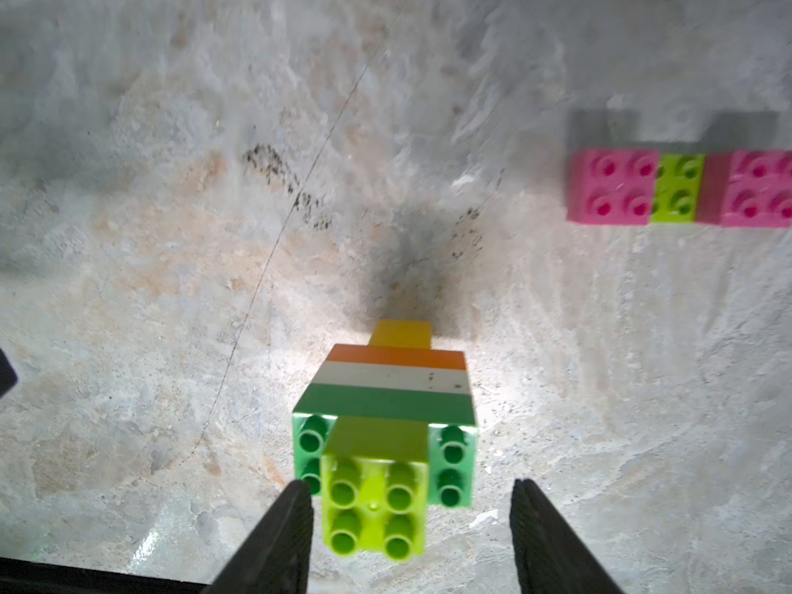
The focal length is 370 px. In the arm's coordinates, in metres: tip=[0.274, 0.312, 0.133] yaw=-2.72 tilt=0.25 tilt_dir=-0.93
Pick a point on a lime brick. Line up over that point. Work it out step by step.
Lime brick: pixel (375, 507)
Where the gripper would land: (411, 466)
Error right in the image ≈ -0.010 m
Error up in the image ≈ -0.013 m
Image right, in the arm's axes = (cos(yaw), sin(yaw)) = (cos(-2.72), sin(-2.72)) = (-0.912, -0.409)
Image up, in the arm's axes = (-sin(yaw), cos(yaw)) = (0.409, -0.912)
Move = error right × image right + error up × image up = -0.010 × (-0.912, -0.409) + (-0.013) × (0.409, -0.912) = (0.004, 0.016) m
Target = tip + move = (0.274, 0.312) + (0.004, 0.016) = (0.278, 0.328) m
Distance to move = √(0.004² + 0.016²) = 0.016 m
Lined up to begin with (within 0.02 m)? 0.016 < 0.02, so yes
